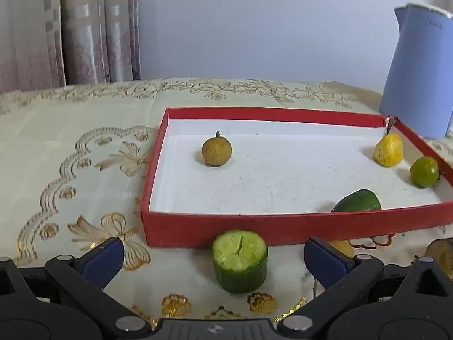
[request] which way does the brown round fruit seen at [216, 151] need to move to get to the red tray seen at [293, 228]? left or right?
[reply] right
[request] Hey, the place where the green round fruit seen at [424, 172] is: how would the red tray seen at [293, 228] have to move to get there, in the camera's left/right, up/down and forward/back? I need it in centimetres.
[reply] 17.9cm to the right, 3.9cm up, 6.5cm forward
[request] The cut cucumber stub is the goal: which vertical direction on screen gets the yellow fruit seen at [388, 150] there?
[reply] down
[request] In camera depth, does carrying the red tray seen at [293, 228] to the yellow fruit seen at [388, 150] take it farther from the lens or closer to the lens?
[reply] farther
